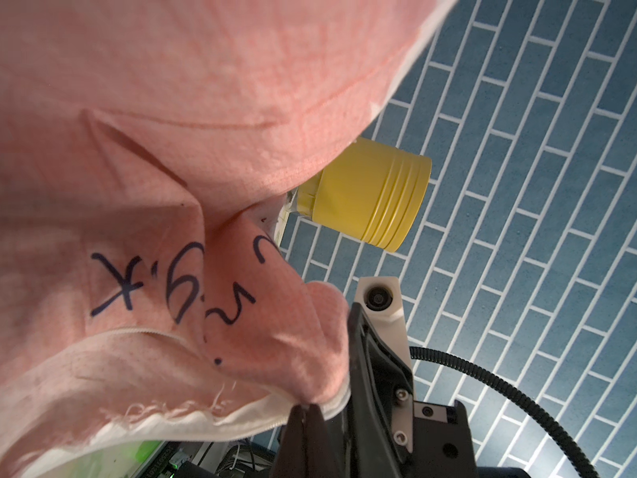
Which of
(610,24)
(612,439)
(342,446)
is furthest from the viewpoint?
(612,439)

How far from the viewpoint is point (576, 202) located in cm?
42.3

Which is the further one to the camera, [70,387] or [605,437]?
[605,437]

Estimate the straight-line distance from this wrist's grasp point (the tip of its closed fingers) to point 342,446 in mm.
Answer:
22

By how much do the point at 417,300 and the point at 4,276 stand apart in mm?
487

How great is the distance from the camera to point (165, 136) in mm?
64

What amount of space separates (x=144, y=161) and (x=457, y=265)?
47.9 cm

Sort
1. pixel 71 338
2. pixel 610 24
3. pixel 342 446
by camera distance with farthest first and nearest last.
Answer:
pixel 610 24
pixel 342 446
pixel 71 338

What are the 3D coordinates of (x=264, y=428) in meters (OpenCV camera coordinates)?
(-0.019, 0.061, 0.089)

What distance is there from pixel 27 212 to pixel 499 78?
21.25 inches

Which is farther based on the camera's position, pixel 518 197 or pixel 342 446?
pixel 518 197

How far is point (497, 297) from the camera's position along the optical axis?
1.485 feet

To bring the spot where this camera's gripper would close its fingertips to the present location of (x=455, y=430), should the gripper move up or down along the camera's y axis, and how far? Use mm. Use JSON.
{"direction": "down", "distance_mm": 38}

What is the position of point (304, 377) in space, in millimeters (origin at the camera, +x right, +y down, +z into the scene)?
(-4, 39, 79)

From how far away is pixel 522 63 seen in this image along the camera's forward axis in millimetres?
412

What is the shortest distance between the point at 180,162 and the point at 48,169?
0.091ft

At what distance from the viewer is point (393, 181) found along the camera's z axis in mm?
291

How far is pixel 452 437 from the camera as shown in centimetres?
13.3

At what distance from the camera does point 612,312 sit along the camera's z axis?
1.429ft

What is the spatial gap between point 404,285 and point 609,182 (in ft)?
1.074

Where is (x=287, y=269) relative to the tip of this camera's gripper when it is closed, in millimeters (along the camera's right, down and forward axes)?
(-8, -43, 0)

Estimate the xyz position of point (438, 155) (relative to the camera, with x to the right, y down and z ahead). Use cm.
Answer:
(19.2, -12.4, 43.9)

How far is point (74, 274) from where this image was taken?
0.224 ft

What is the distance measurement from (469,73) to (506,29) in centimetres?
7.0

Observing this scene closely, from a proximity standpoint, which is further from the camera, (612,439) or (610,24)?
(612,439)

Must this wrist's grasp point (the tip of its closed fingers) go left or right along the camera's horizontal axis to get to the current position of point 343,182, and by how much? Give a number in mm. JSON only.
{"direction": "right", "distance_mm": 30}

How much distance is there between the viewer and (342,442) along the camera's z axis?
9.6cm
